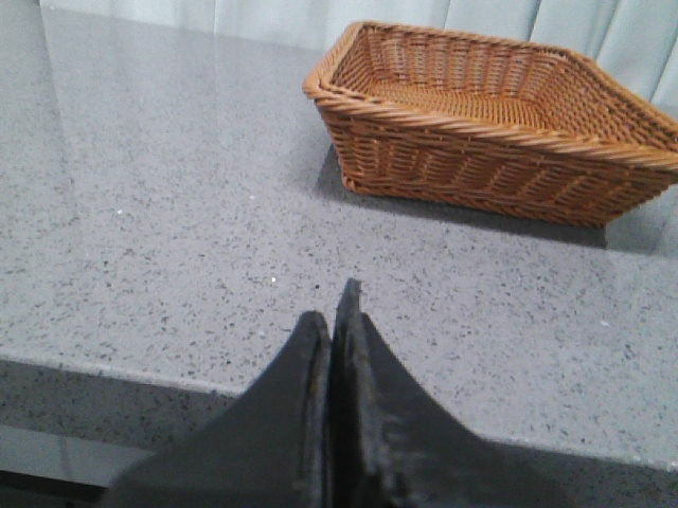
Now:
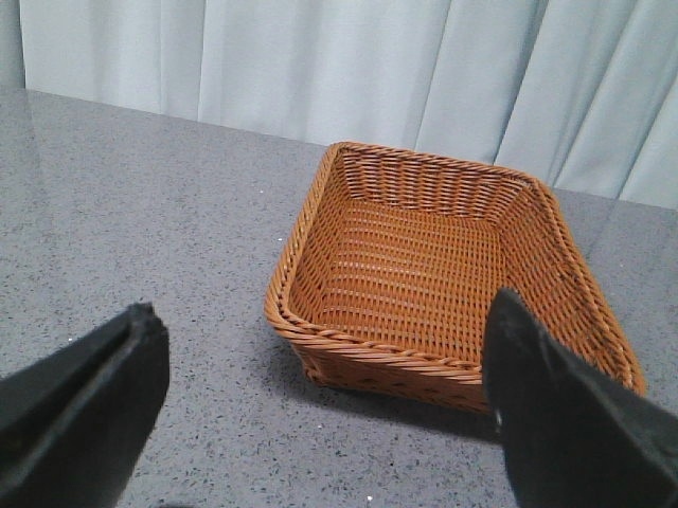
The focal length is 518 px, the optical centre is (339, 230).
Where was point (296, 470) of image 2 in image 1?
[343, 244]
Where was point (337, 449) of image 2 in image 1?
[385, 234]
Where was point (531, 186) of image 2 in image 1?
[566, 57]
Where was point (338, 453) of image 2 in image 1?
[387, 236]
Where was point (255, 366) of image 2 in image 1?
[292, 179]
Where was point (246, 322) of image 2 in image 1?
[278, 152]
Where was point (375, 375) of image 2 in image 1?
[424, 161]
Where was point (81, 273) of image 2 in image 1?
[103, 113]
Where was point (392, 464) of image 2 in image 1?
[446, 246]
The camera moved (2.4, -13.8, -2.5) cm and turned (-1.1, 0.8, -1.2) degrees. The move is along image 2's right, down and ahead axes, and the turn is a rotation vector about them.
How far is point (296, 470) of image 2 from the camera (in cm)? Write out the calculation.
Same point in image 1: (343, 244)
Lens distortion: small
With the camera's turn undone = (343, 244) rotated by (1.1, -0.8, 1.2) degrees = (336, 234)
Parallax in y = 234 - 470 = -236 px
Pixels from centre = 234 - 230 = 4 px
Depth = (focal length * move down - pixels from centre * move ahead) / parallax = (518 * (-13.8) - 4 * (-2.5)) / (-236) = (-7148.4 - (-10)) / (-236) = -7138.4 / (-236) = 30.2 cm
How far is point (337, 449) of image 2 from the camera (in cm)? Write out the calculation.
Same point in image 1: (385, 234)
Lens distortion: small
With the camera's turn undone = (385, 234) rotated by (1.1, -0.8, 1.2) degrees = (378, 225)
Parallax in y = 225 - 449 = -224 px
Pixels from centre = 225 - 230 = -5 px
Depth = (focal length * move down - pixels from centre * move ahead) / parallax = (518 * (-13.8) - (-5) * (-2.5)) / (-224) = (-7148.4 - 12.5) / (-224) = -7160.9 / (-224) = 32.0 cm
